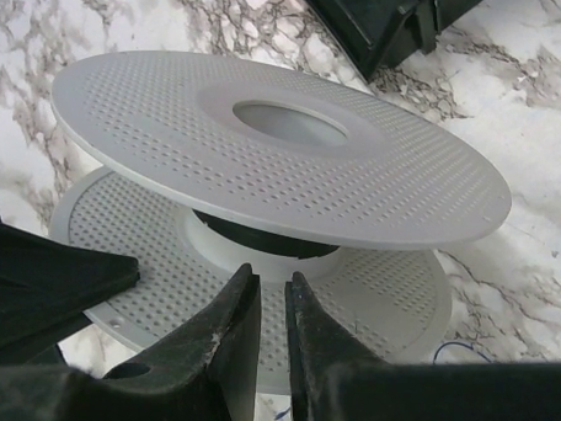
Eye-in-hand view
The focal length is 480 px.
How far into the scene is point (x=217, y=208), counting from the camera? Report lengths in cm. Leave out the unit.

13.2

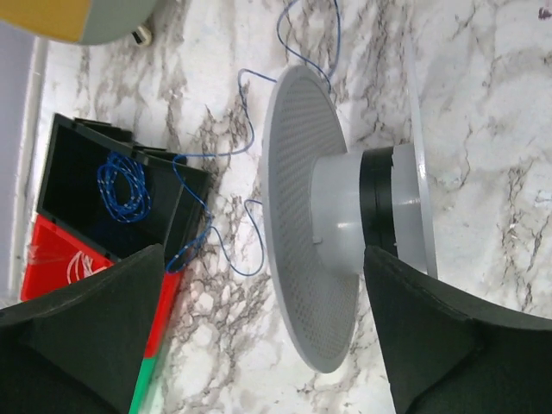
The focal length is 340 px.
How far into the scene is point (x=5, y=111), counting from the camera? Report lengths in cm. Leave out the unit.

48.8

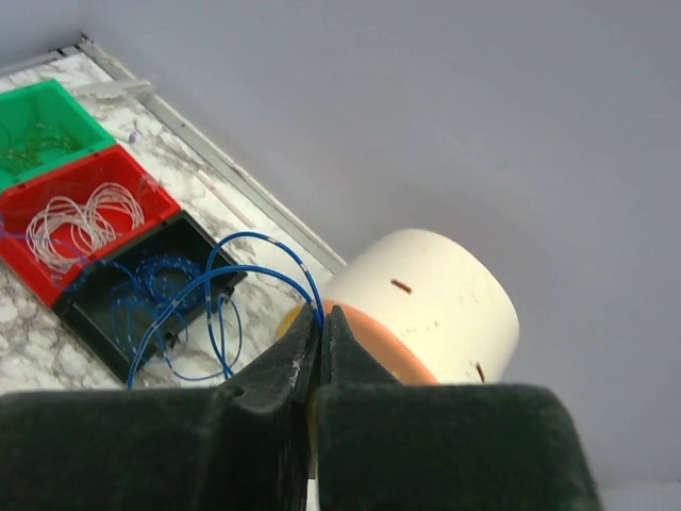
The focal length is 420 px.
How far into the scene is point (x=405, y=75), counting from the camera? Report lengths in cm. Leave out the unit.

46.4

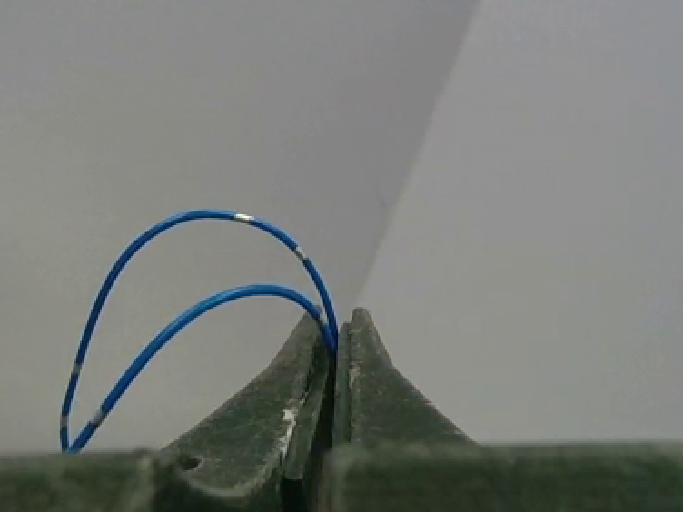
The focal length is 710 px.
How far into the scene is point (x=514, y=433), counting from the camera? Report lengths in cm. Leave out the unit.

67.0

